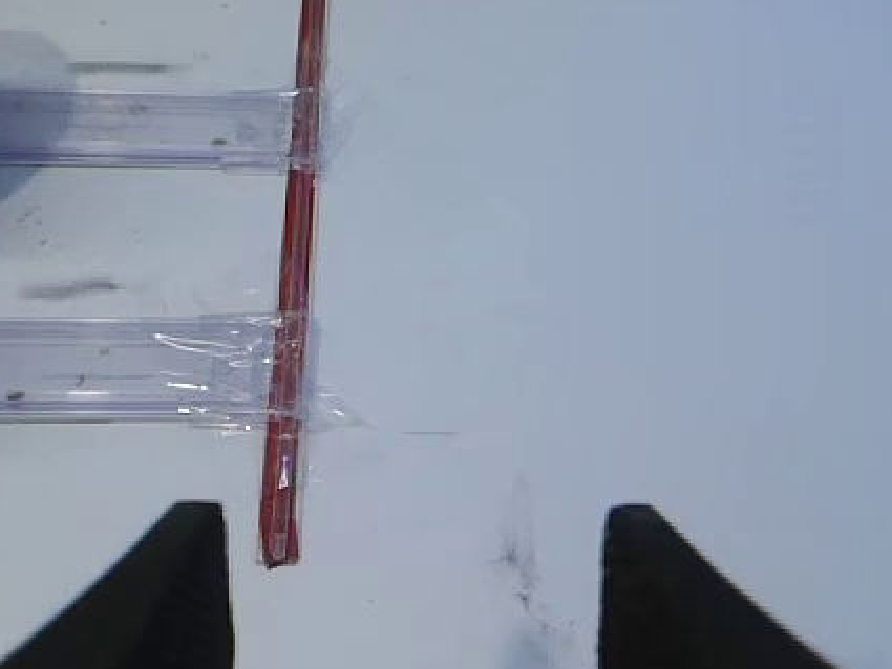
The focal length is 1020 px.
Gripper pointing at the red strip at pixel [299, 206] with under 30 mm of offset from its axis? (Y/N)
N
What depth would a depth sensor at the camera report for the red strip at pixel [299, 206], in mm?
The camera is 378 mm from the red strip at pixel [299, 206].
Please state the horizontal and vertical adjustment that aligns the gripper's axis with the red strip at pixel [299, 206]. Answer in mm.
To line the gripper up with the red strip at pixel [299, 206] in its own frame, it should move 42 mm left and 33 mm down.
